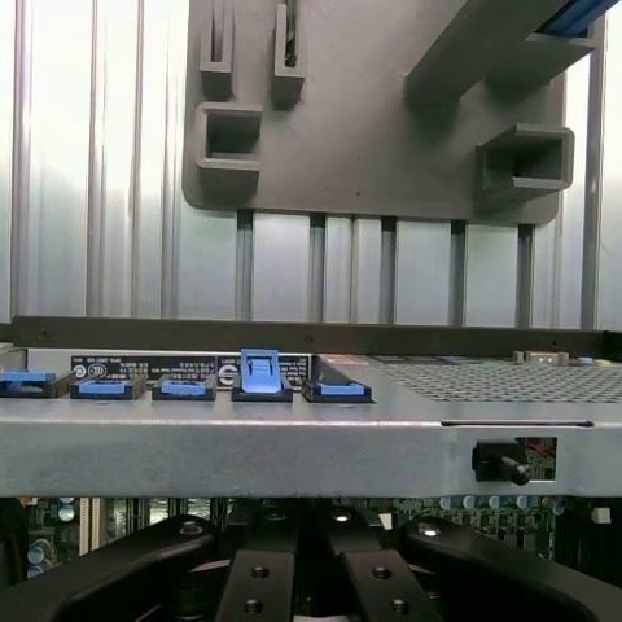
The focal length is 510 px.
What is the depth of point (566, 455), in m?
0.114
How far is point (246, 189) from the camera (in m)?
0.262
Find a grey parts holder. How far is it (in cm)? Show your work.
Position in the image: (331, 71)
Opposite edges: (187, 98), (561, 113)
Size in pixels = sqrt((561 - 187)^2 + (113 - 98)^2) = 374 px
True size: about 20.8 cm
Distance from the camera = focal length * true size / size in pixels = 510 * 20.8 / 374 = 28.4 cm
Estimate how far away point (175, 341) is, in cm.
26.0
